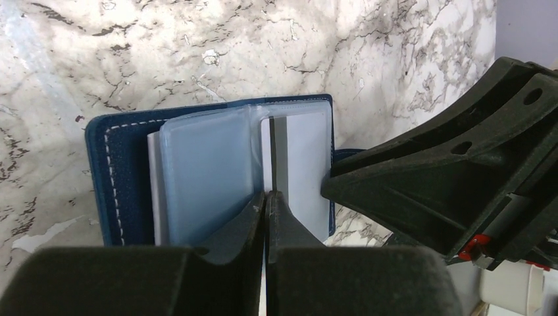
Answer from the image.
Estimate the distance from the camera to the surface at (125, 163). (Unit: inches) Roughly is fine.
4 inches.
ok so the surface at (342, 215) and the surface at (310, 137), which one is further away from the camera in this shot
The surface at (342, 215).
So how far is the surface at (125, 163) from the surface at (224, 24) in inches? Roughly is fine.
3 inches.
how far apart the surface at (189, 237) and the surface at (310, 137)
(Unit: inches) Roughly is fine.
3 inches.
how far away is the surface at (342, 215) from the surface at (434, 130)
(Unit: inches) Roughly is fine.
4 inches.
Is the distance from the camera to the surface at (224, 24) smaller than the distance from the camera to the surface at (189, 237)? (yes/no)
No.
How much distance separates the camera from the surface at (434, 130) in inches? Roughly is fine.
6 inches.
Estimate depth: the surface at (65, 218). (Unit: inches) Roughly is fine.
4 inches.
